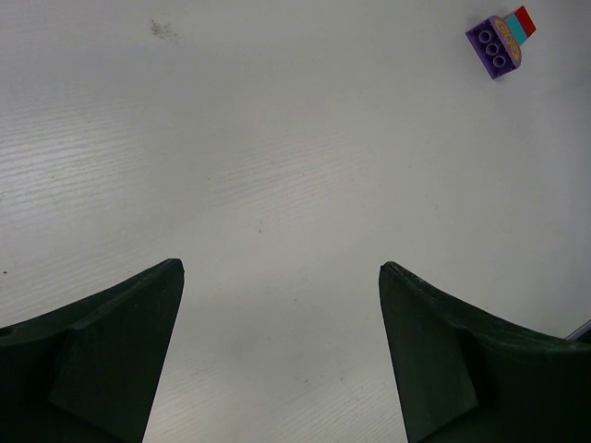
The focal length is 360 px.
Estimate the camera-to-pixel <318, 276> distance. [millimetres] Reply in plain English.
324 millimetres from the camera.

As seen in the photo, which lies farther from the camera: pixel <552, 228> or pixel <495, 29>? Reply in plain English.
Pixel <552, 228> is deeper.

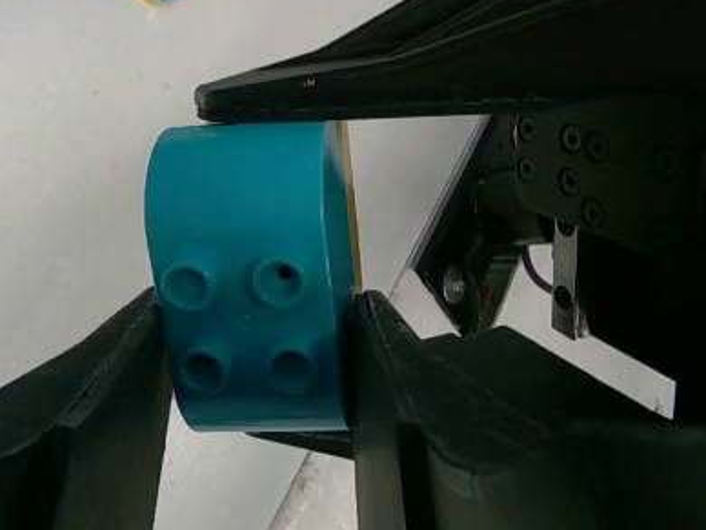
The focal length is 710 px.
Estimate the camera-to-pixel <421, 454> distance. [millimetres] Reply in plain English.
71 millimetres from the camera.

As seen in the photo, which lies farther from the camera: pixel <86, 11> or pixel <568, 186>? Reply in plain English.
Pixel <86, 11> is deeper.

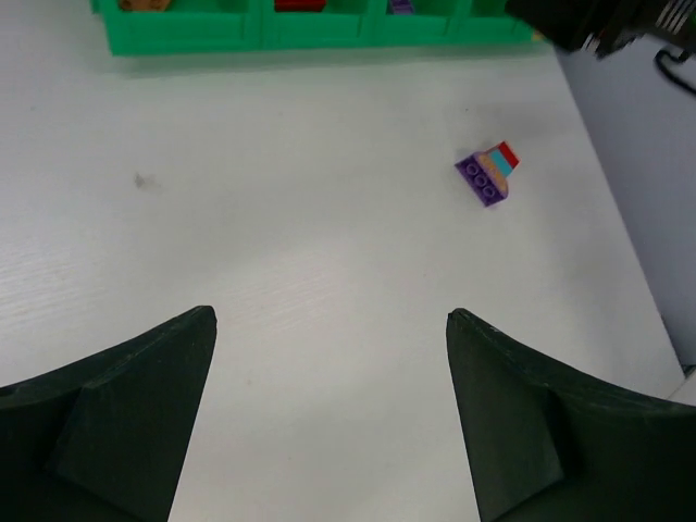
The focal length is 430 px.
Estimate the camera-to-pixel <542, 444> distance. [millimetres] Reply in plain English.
76 millimetres from the camera.

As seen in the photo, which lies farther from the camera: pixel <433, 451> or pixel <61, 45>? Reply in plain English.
Pixel <433, 451> is deeper.

